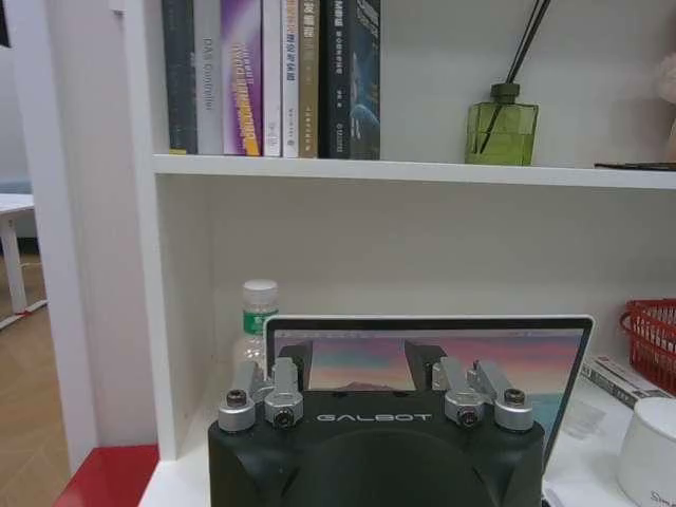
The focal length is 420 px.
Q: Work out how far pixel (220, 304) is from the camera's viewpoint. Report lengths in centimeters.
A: About 66.1 centimeters.
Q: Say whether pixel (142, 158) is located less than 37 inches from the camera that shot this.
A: Yes
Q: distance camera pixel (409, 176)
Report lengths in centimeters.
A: I'd say 41.5 centimeters.
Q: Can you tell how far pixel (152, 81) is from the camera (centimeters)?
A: Around 38.0 centimeters.
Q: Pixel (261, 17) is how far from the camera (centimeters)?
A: I'd say 42.2 centimeters.
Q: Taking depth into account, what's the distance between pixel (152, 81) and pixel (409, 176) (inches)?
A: approx 10.1 inches
